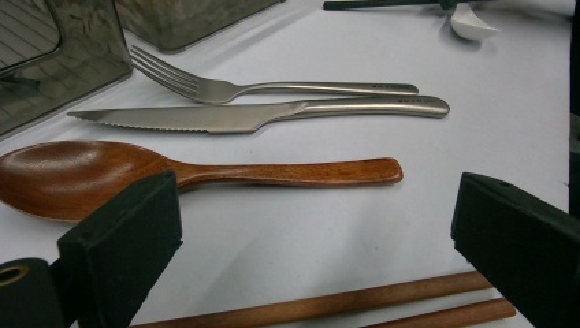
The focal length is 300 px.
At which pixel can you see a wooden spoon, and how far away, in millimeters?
(103, 175), 125 millimeters

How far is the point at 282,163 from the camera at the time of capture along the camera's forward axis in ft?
0.522

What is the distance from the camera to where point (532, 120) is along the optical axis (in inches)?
8.54

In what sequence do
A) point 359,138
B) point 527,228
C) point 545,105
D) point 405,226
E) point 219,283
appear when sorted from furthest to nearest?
1. point 545,105
2. point 359,138
3. point 405,226
4. point 219,283
5. point 527,228

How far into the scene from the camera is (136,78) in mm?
187

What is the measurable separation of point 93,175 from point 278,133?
0.093 metres

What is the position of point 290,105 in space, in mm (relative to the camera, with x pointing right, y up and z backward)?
(1, 35, -183)

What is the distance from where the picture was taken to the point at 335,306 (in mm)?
114

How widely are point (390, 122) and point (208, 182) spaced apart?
0.123 meters

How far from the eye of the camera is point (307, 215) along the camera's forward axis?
0.465 ft

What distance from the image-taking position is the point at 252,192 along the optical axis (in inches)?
5.74

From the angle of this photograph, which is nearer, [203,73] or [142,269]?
[142,269]

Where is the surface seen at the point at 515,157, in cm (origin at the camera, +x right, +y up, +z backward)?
(14.5, 0.3, -18.9)

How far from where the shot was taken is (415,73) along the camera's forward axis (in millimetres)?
237

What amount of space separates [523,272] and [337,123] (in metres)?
0.130

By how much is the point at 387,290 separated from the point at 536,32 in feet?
1.211

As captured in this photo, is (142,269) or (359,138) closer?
(142,269)

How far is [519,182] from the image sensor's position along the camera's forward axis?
0.575ft
